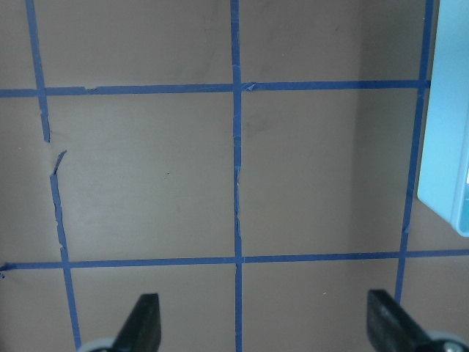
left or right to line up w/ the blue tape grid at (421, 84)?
right
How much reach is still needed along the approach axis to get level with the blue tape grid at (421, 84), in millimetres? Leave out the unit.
294
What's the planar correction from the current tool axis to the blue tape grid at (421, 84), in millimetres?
right 224, then up 143
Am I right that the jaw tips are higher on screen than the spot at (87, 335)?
yes
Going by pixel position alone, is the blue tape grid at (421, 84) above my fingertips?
yes
